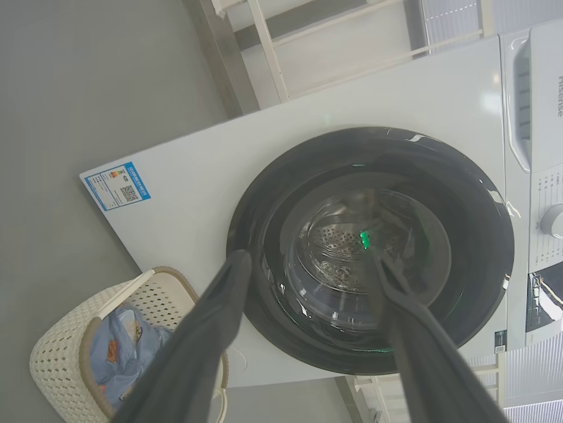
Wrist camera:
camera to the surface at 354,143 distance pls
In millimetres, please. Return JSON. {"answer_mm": 379}
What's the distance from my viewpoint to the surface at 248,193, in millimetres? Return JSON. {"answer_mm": 452}
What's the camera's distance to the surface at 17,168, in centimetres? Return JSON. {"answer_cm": 46.8}
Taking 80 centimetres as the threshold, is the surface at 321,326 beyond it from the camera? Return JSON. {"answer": false}
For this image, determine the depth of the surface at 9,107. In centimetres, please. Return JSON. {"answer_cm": 47.4}
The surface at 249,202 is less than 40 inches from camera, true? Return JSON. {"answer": true}
